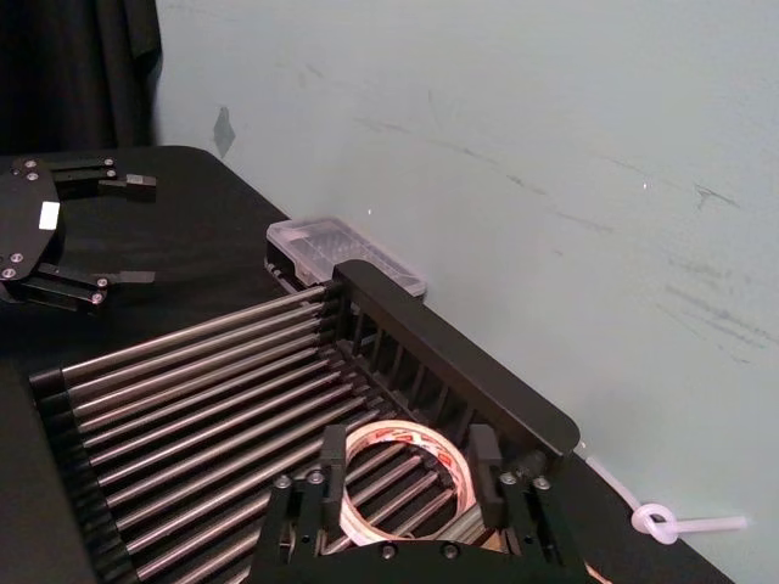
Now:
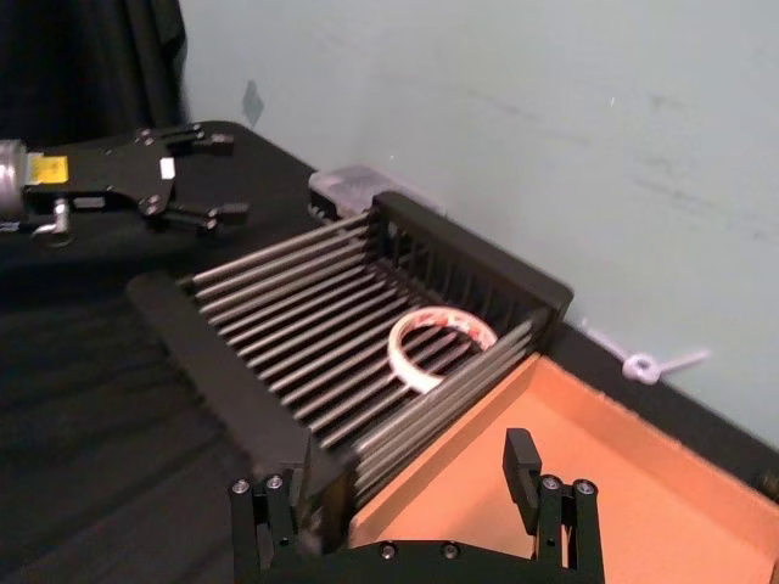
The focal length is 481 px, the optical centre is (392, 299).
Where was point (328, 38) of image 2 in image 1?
[307, 70]
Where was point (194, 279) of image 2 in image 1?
[64, 371]
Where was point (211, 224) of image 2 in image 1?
[97, 298]
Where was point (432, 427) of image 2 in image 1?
out of view
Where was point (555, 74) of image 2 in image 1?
[572, 144]
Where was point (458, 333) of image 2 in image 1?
[424, 456]
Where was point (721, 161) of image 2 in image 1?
out of view
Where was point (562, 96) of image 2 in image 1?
[580, 171]
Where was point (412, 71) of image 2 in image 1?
[398, 118]
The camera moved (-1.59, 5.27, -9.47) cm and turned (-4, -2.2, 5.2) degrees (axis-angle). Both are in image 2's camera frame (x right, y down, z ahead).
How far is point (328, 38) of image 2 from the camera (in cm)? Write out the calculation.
In image 1: (307, 70)
Lens distortion: small
Corrected for the turn = (307, 70) rotated by (4, 2.2, -5.2) degrees = (301, 37)
Parallax in x = 301 − 328 = -27 px
Pixels from centre = 301 − 392 = -91 px
Depth = (focal length × move right − pixels from centre × move ahead) ÷ parallax = (481 × (-1.59) − (-91) × (-9.47)) ÷ (-27) = (-764.79 − 861.77) ÷ (-27) = -1626.56 ÷ (-27) = 60.2 cm
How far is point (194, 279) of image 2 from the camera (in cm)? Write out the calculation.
In image 1: (64, 371)
Lens distortion: small
Corrected for the turn = (64, 371) rotated by (4, 2.2, -5.2) degrees = (99, 363)
Parallax in x = 99 − 194 = -95 px
Pixels from centre = 99 − 392 = -293 px
Depth = (focal length × move right − pixels from centre × move ahead) ÷ parallax = (481 × (-1.59) − (-293) × (-9.47)) ÷ (-95) = (-764.79 − 2774.71) ÷ (-95) = -3539.5 ÷ (-95) = 37.3 cm
